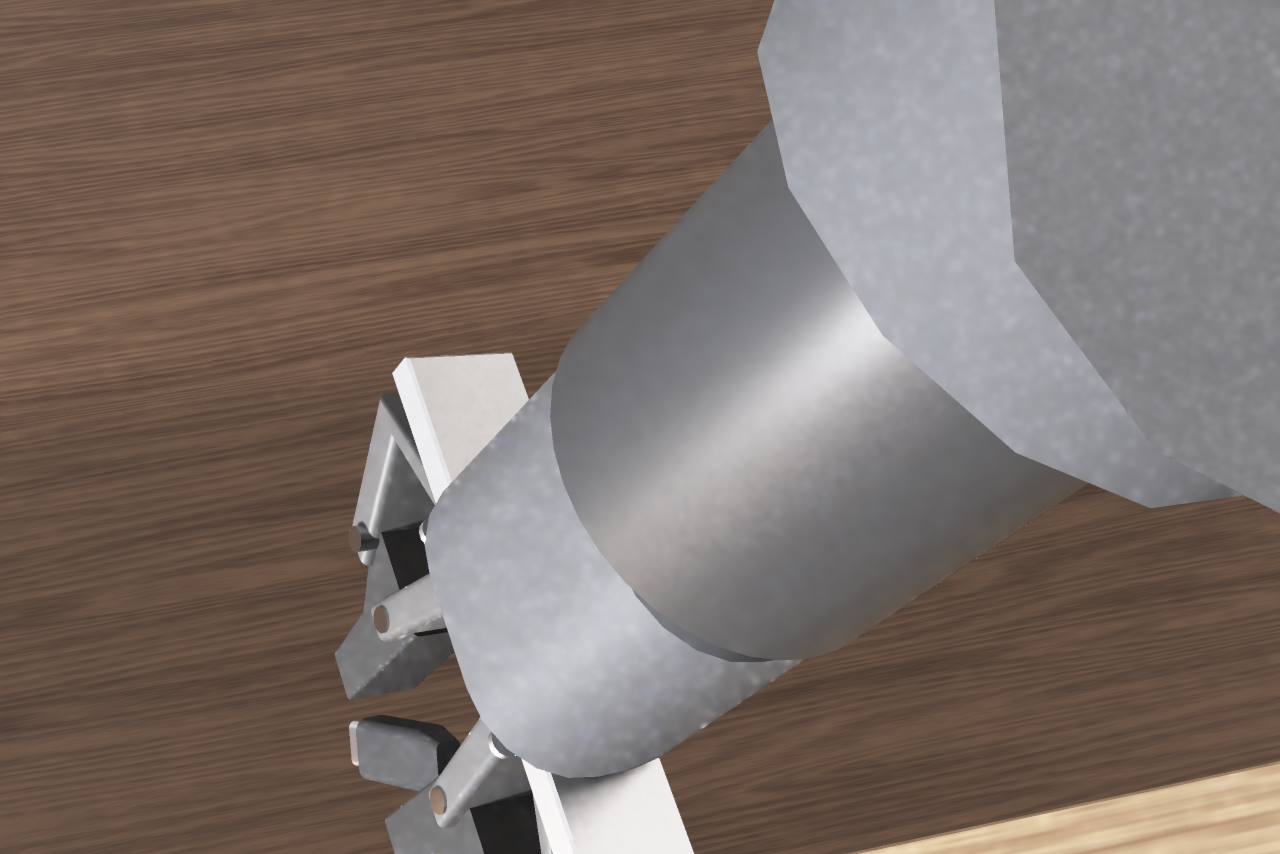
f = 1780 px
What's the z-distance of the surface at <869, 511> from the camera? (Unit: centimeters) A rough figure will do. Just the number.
19
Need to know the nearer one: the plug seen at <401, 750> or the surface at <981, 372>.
surface at <981, 372>
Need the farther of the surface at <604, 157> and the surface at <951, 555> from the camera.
surface at <604, 157>
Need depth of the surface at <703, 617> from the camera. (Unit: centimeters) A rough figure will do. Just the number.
22
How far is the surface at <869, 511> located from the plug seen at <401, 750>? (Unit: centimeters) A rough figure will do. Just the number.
14
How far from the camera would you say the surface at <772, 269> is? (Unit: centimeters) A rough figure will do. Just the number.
19
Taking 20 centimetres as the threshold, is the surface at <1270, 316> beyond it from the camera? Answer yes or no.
no
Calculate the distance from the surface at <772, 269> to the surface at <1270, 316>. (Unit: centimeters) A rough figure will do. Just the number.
7
